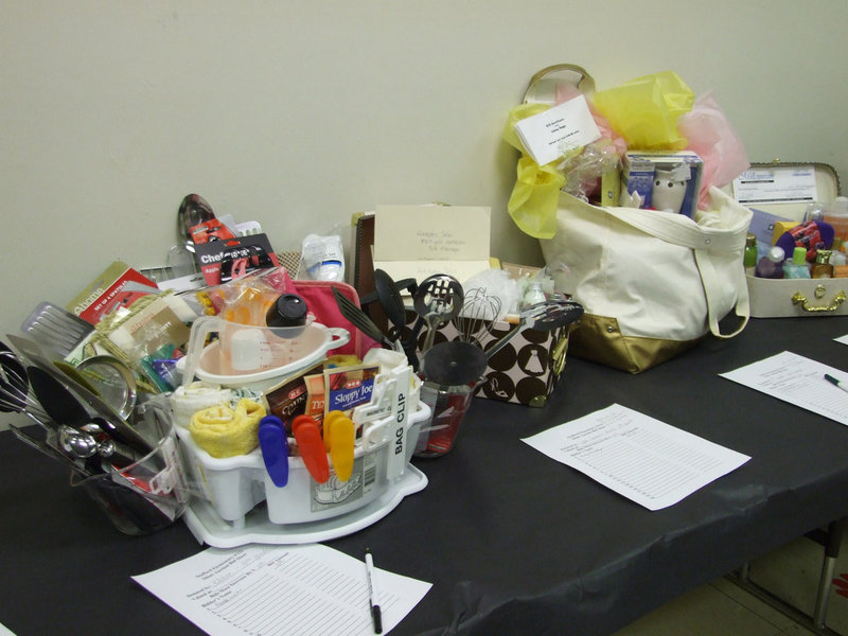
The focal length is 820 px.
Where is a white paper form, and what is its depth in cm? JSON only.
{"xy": [637, 455], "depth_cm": 117.3}
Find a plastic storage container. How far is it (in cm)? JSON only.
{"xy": [300, 500], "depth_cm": 98.6}
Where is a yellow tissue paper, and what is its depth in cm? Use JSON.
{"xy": [532, 182], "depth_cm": 148.5}
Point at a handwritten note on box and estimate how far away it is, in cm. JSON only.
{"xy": [431, 241], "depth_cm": 137.9}
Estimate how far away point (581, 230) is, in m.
1.440
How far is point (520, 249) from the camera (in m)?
1.678
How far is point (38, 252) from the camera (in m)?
1.210
